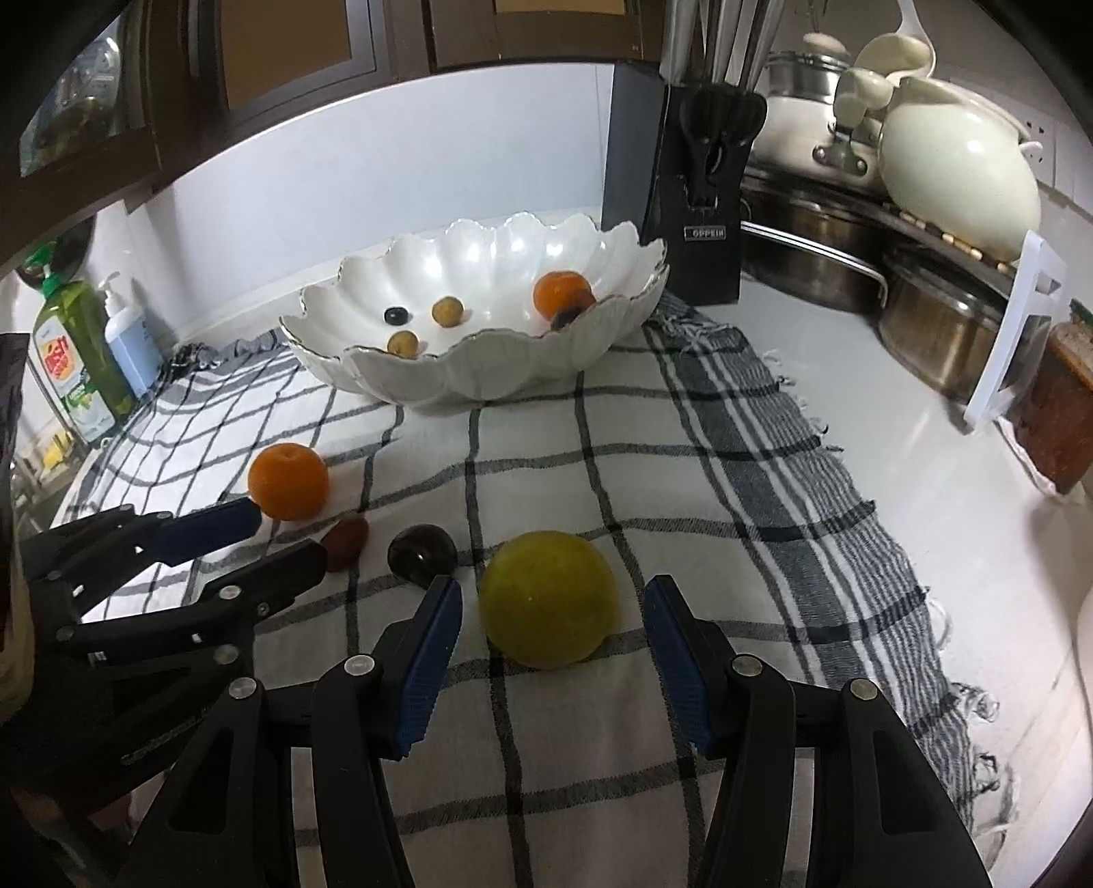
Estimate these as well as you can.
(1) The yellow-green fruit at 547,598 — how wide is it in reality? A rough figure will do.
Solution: Somewhere near 46 mm.
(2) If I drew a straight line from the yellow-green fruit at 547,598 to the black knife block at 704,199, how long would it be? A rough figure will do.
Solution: Straight line: 332 mm.
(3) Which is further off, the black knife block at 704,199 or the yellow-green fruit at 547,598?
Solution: The black knife block is further.
